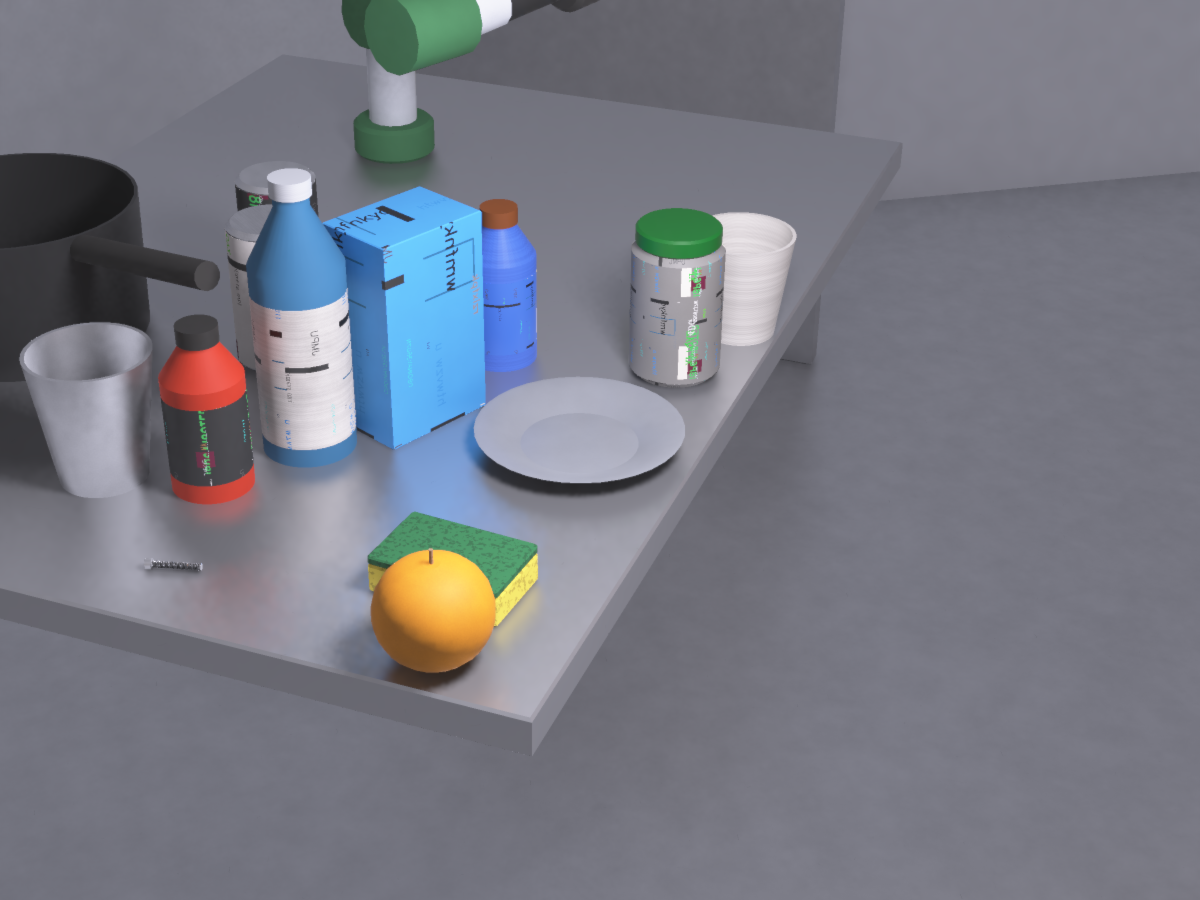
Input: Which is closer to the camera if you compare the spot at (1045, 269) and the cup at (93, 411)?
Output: cup at (93, 411)
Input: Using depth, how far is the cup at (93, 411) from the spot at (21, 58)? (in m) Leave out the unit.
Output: 2.4
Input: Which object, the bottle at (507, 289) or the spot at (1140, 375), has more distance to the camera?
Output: spot at (1140, 375)
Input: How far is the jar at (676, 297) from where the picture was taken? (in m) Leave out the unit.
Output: 1.4
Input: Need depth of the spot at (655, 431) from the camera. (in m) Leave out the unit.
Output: 1.4
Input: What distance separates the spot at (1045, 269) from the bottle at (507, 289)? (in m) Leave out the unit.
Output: 2.6
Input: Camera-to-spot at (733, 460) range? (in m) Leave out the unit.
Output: 3.1
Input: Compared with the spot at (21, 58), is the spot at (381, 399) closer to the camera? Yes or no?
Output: Yes
